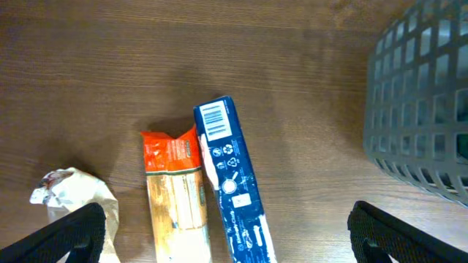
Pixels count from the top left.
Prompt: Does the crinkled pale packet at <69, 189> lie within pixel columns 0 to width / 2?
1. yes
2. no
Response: 1

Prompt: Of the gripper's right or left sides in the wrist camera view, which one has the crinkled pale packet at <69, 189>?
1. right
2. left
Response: 2

